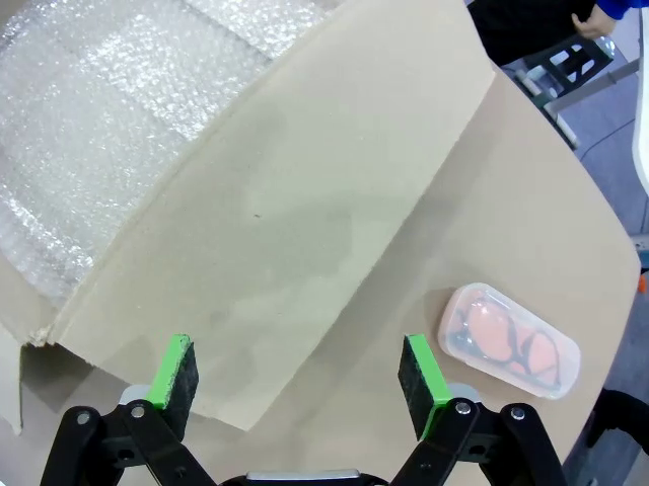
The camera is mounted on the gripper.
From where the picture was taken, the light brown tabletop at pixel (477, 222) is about 29.2 centimetres away.
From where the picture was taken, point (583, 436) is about 143.4 centimetres away.
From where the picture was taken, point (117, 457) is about 8.4 centimetres away.
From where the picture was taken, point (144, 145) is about 22.1 centimetres away.
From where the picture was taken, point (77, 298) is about 12.7 centimetres away.
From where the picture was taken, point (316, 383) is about 24.6 centimetres away.
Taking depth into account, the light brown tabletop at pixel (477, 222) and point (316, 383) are 18.4 centimetres apart.
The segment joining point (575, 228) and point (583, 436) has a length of 187.8 centimetres.
